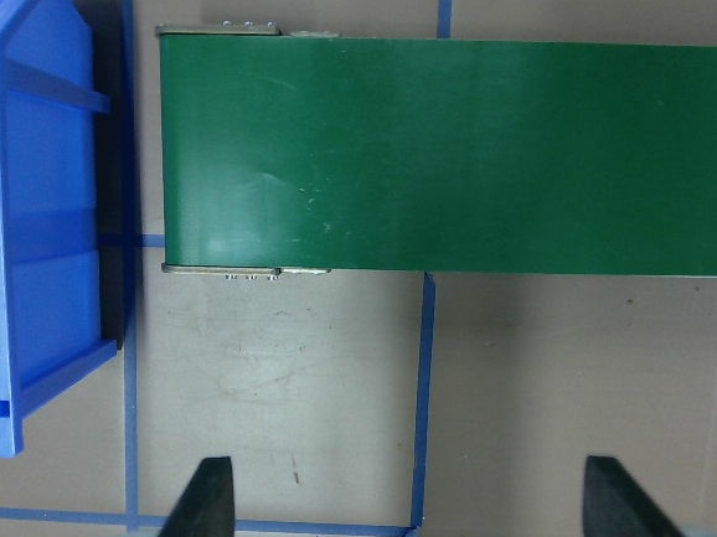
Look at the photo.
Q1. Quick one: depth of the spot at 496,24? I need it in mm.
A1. 429 mm

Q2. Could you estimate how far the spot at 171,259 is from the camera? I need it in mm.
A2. 392 mm

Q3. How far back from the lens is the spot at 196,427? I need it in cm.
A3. 48.0 cm

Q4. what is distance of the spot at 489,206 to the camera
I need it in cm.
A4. 38.1 cm

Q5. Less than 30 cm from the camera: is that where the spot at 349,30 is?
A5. no

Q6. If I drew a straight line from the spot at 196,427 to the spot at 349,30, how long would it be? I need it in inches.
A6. 13.4 in

